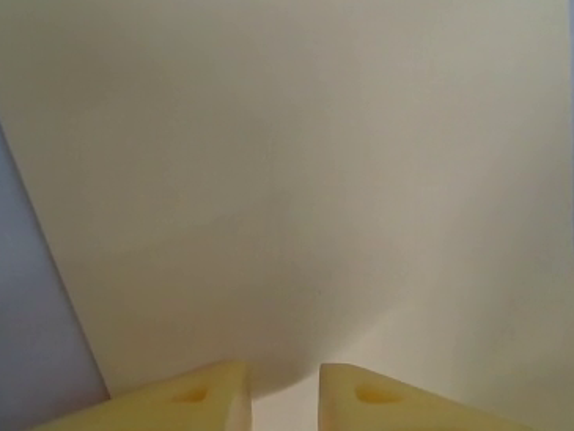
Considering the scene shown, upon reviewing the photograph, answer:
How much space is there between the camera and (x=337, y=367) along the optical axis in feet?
0.293

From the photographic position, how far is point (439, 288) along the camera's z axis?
11.4 centimetres

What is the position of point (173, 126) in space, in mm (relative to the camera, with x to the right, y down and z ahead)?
(-14, -11, 76)

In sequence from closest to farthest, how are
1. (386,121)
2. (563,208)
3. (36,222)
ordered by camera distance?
1. (36,222)
2. (386,121)
3. (563,208)

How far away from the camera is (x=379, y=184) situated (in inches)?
3.83

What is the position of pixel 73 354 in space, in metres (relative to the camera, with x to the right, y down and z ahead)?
(-0.027, 0.018, 0.079)

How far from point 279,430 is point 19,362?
0.148 ft

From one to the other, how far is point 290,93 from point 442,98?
0.029 metres

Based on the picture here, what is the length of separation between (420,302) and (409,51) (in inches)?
1.79

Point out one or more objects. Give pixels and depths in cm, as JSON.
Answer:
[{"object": "flat paper", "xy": [288, 98], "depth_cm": 8.3}]

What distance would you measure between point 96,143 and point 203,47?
0.017 meters

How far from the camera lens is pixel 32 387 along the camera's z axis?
78 millimetres

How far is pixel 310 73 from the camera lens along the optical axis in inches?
3.29

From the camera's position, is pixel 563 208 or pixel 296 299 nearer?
pixel 296 299

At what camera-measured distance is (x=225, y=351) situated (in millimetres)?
92

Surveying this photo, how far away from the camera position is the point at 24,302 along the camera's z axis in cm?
7.3

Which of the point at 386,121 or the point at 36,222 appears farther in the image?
the point at 386,121

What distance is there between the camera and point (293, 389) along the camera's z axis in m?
0.102
